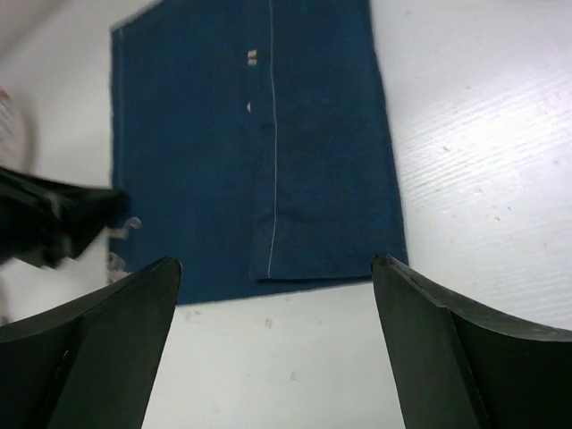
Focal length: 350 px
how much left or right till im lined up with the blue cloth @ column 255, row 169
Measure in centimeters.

Left by 2.3 cm

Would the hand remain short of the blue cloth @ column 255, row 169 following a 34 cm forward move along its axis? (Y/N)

N

